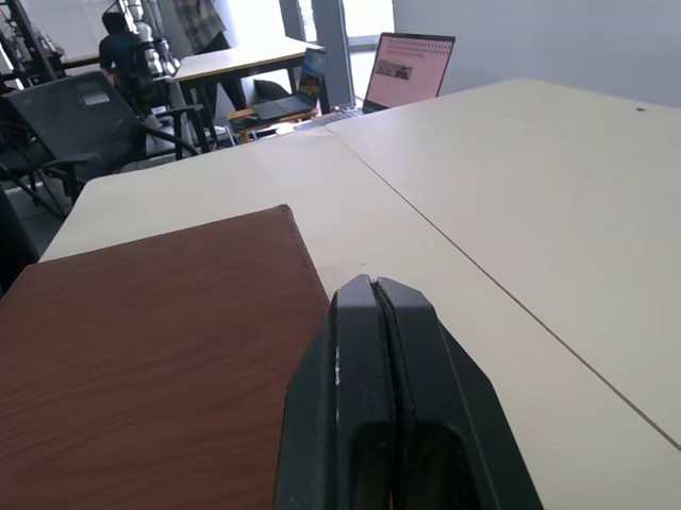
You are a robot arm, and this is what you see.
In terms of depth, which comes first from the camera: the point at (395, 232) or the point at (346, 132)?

point at (395, 232)

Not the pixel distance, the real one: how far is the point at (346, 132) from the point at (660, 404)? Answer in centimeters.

56.3

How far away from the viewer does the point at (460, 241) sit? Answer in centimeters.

34.4

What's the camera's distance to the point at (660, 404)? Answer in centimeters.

19.9

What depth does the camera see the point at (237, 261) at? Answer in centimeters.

23.9

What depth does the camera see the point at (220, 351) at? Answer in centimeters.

18.0

